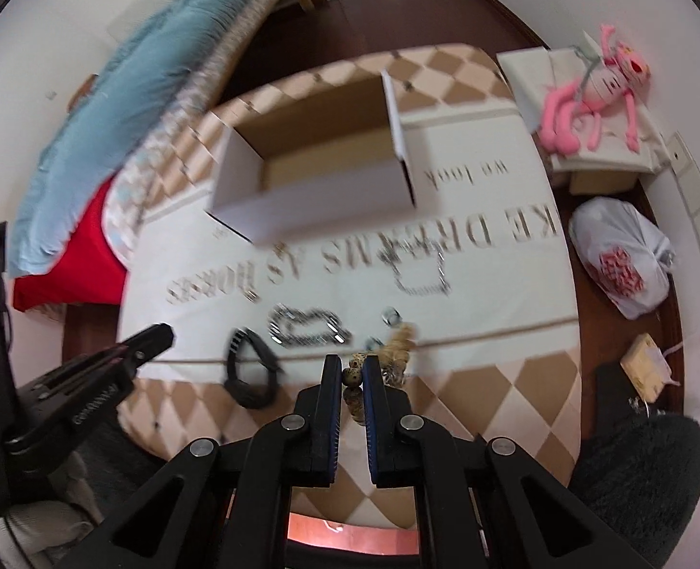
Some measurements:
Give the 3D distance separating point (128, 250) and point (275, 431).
The direct distance between point (128, 250) and point (275, 431) works out to 545mm.

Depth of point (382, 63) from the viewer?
The camera's distance to point (382, 63) comes out to 334mm.

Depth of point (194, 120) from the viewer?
From the lens, point (194, 120) is about 454mm away.

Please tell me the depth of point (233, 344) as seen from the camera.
Measured from the camera, point (233, 344) is 279mm away.

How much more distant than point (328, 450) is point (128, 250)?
The depth gap between point (328, 450) and the farther point (128, 250) is 369mm.

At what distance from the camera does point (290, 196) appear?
The photo places point (290, 196) at a depth of 242mm.

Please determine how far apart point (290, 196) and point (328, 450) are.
Going straight from point (290, 196) to point (328, 450) covers 215mm.

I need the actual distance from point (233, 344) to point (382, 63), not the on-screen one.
A string stretched from point (233, 344) to point (382, 63) would measure 410mm.

